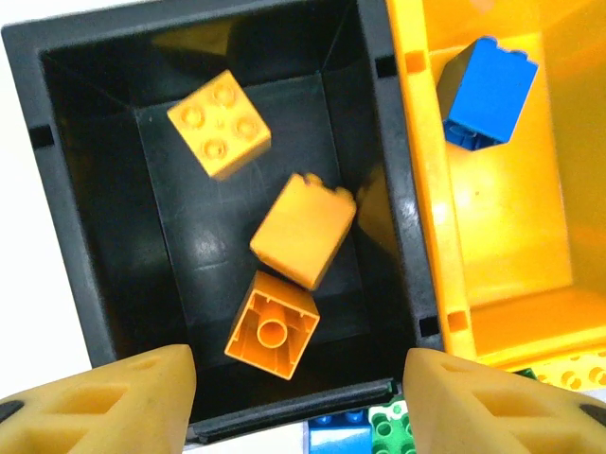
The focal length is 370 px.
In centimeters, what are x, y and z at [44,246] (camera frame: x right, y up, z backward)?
(-13.4, -0.9, -19.5)

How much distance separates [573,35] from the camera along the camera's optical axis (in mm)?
178

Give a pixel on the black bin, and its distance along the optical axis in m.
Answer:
(66, 189), 0.118 m

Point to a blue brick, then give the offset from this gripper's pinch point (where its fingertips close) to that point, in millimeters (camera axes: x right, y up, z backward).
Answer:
(488, 93), offset (86, 96, -73)

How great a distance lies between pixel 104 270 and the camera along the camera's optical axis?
0.128 m

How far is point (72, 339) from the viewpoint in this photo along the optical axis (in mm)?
201

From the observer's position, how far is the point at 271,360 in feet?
0.542

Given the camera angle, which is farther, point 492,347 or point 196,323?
point 196,323

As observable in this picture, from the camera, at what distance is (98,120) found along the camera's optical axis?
14.6 cm

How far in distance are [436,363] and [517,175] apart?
165 millimetres

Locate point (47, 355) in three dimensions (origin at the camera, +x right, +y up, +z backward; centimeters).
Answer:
(-13.6, -6.8, -20.1)

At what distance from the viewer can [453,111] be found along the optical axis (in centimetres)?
16.7

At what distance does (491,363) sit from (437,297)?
0.222ft

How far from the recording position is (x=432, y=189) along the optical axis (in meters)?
0.124

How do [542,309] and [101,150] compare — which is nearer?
[101,150]

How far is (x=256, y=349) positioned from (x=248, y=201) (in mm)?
75

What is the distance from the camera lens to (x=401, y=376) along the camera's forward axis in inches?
6.22

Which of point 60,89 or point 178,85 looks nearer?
point 60,89

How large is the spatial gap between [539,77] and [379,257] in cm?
14.2
